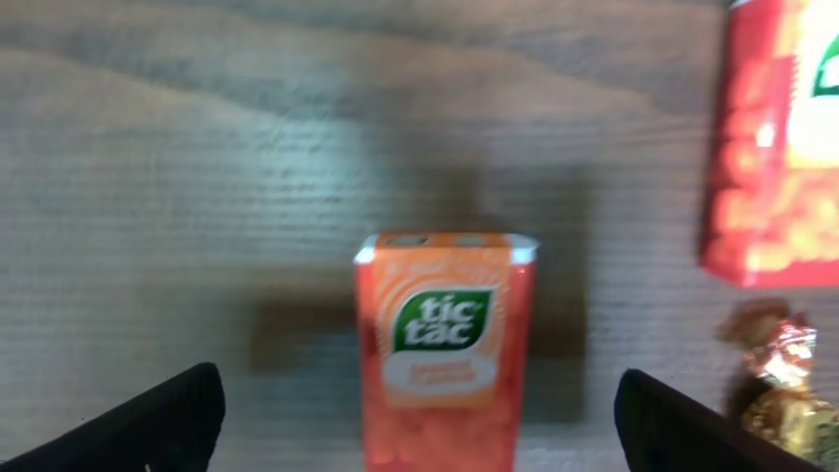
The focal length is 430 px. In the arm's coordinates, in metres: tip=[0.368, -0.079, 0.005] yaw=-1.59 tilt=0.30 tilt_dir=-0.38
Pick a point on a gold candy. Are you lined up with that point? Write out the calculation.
Gold candy: pixel (787, 382)
Going straight down, the gripper lands at: (411, 394)
Offset right in the picture: about 0.090 m
Offset up in the picture: about 0.000 m
Picture right, in the arm's axes = (cos(yaw), sin(yaw)) = (cos(-1.59), sin(-1.59)) = (-0.019, -1.000)
Picture up, in the arm's axes = (-sin(yaw), cos(yaw)) = (1.000, -0.019)
Move = offset right * picture right + offset up * picture up = 0.090 * (-0.019, -1.000) + 0.000 * (1.000, -0.019) = (-0.002, -0.090) m
Goal = tip + move = (0.368, -0.079) + (-0.002, -0.090) = (0.366, -0.169) m
Length of the move = sqrt((-0.002)^2 + (-0.090)^2) = 0.090 m
Lined up (within 0.02 m)? 0.090 >= 0.02, so no
